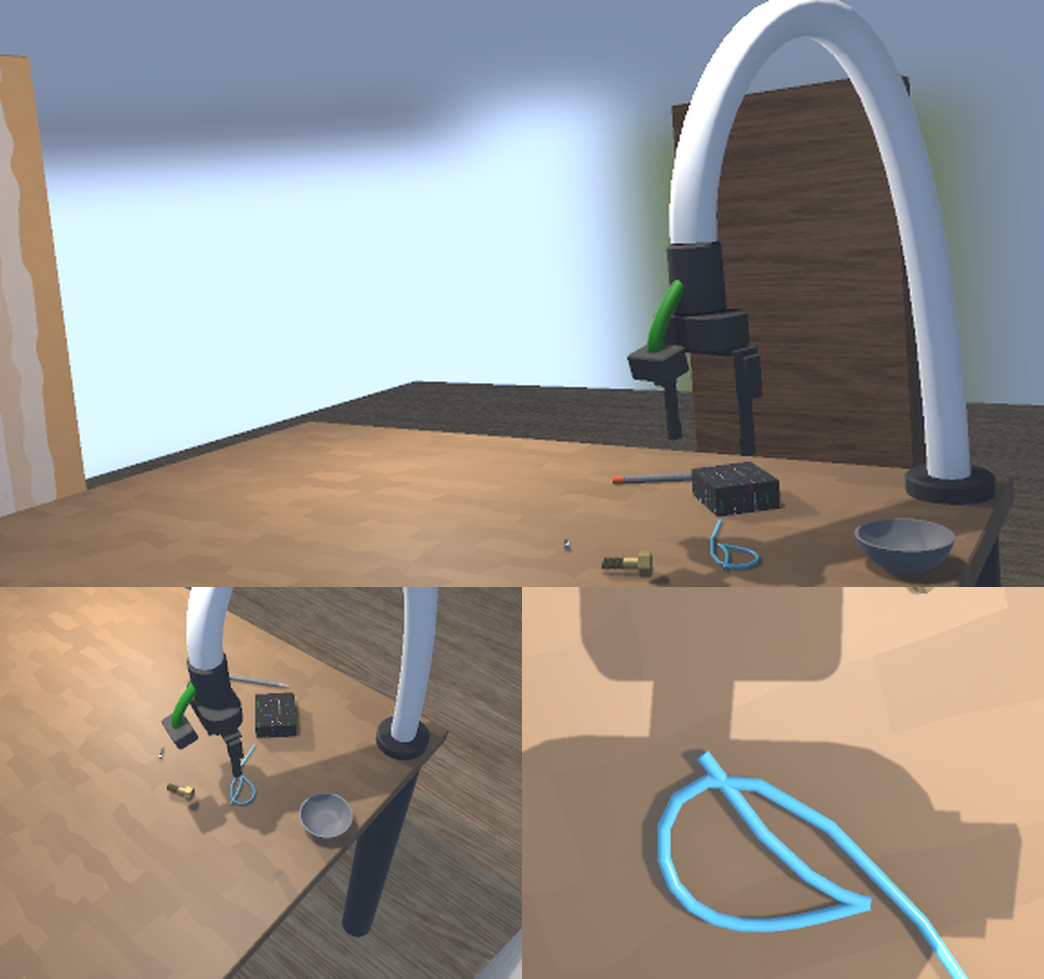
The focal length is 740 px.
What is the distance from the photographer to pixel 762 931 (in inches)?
7.90

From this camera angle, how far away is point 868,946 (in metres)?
0.21

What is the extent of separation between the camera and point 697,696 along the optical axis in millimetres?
186

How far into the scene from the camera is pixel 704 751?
0.623 feet

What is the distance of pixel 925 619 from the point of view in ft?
0.60

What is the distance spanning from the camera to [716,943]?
20.4 centimetres

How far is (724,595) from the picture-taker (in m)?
0.18
